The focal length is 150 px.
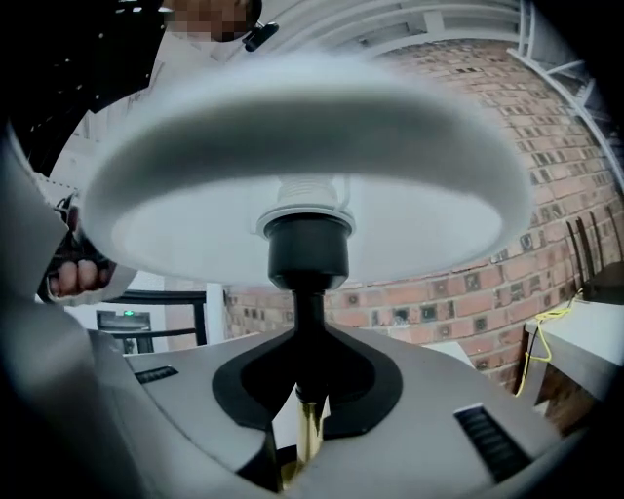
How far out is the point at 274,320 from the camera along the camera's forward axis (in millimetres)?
735

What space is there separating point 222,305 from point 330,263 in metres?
1.018

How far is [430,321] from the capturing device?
37.3cm

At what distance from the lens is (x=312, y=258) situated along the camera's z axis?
83 millimetres

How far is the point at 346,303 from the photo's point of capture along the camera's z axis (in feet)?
1.772

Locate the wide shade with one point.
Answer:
[293, 137]

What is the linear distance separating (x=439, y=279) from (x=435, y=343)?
214 mm

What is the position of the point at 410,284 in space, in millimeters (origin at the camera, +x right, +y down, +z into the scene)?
(325, 108, 427)

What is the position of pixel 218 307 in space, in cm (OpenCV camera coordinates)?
(-58.3, 35.4, 80.4)

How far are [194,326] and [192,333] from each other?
0.059m

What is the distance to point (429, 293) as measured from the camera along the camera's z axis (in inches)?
15.34

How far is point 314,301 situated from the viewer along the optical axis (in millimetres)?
95

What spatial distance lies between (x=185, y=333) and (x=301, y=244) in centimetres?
124.8

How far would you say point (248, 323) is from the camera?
863 mm

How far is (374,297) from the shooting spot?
1.596 ft
